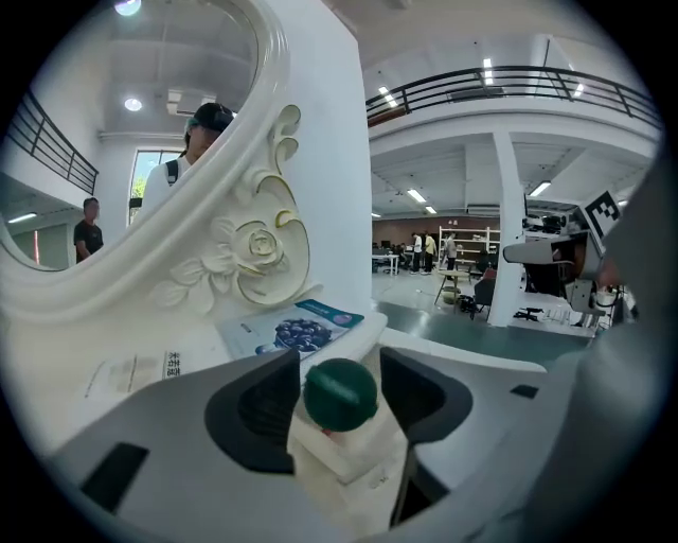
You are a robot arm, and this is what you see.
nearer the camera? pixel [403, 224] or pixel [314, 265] Pixel [314, 265]
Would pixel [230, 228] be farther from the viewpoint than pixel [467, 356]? Nope
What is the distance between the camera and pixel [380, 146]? 211.6 centimeters
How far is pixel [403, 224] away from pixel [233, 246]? 563.2 centimeters
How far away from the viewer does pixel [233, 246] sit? 16.3 centimeters
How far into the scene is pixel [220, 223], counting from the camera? 15.3 centimeters
